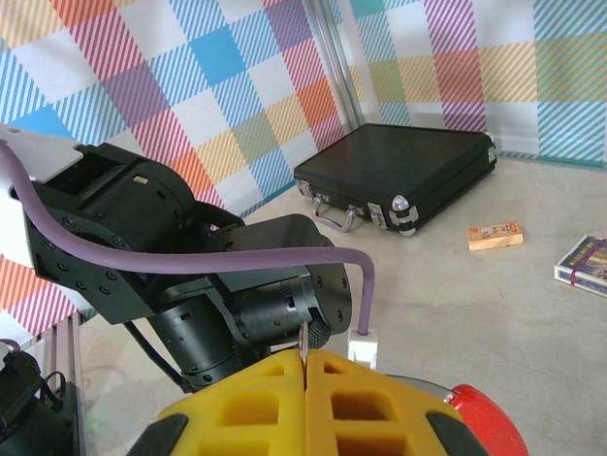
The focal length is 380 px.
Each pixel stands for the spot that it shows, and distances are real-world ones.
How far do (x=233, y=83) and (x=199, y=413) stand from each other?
2.569ft

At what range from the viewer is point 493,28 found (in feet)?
1.843

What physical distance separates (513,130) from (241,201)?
0.539 m

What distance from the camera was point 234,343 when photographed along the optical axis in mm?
224

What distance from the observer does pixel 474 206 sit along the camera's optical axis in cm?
54.4

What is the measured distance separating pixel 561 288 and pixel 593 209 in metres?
0.141

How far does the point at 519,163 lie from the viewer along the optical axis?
59.2cm

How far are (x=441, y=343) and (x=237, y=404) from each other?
0.354m

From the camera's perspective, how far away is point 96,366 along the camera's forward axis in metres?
0.559

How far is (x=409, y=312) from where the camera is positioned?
16.89 inches

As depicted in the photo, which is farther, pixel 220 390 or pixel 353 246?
pixel 353 246

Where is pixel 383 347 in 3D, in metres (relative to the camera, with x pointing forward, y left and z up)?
(0.403, -0.085, -0.127)

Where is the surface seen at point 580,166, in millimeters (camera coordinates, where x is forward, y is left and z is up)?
(548, -398, 89)

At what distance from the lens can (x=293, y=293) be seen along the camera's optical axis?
0.629ft

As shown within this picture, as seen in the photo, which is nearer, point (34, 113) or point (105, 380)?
point (105, 380)

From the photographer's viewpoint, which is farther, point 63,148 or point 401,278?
point 401,278

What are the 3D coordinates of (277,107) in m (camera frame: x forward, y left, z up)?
(0.834, 0.056, 0.264)

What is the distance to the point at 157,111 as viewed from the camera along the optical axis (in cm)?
70.5

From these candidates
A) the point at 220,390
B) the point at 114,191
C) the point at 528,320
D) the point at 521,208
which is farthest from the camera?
the point at 521,208

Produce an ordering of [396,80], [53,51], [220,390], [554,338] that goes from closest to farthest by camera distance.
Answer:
[220,390], [554,338], [53,51], [396,80]

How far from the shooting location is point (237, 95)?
778mm

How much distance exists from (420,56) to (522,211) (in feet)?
1.172
